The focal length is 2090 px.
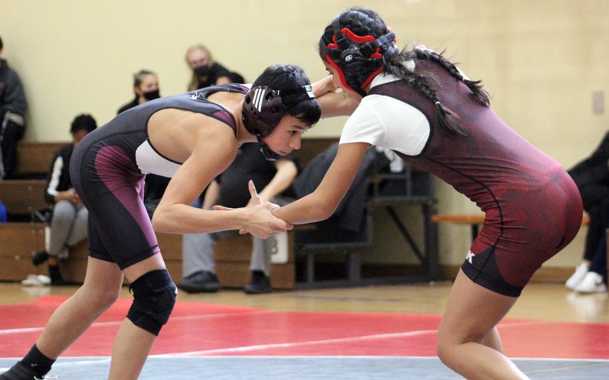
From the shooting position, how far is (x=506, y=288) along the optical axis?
498cm

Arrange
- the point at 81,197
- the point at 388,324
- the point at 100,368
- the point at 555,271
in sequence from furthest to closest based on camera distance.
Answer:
1. the point at 555,271
2. the point at 388,324
3. the point at 100,368
4. the point at 81,197

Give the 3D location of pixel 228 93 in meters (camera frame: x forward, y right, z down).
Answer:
(6.20, -0.22, -0.29)

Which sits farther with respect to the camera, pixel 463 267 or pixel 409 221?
pixel 409 221

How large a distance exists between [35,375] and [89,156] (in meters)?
0.84

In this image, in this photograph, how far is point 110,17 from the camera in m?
19.1

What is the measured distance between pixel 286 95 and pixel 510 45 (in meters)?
9.81

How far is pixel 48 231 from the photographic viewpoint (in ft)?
49.8

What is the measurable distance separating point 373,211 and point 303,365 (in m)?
8.39

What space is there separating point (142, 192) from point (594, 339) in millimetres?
3216

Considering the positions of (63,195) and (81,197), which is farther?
(63,195)

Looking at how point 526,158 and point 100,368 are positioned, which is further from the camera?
point 100,368

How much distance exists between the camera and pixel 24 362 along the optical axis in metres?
6.58

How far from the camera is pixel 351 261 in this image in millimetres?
14906

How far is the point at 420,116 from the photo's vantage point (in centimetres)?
497

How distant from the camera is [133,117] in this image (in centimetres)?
612

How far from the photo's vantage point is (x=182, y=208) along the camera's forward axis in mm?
5434

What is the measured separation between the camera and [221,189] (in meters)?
13.6

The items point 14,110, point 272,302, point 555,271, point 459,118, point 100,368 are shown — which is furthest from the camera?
point 14,110

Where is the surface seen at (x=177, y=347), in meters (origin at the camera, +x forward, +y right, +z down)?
(8.81, -0.54, 0.66)

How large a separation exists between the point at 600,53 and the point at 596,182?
138 centimetres

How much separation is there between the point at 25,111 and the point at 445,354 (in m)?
14.8

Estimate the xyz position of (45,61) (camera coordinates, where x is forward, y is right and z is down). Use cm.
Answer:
(1987, -246, -122)
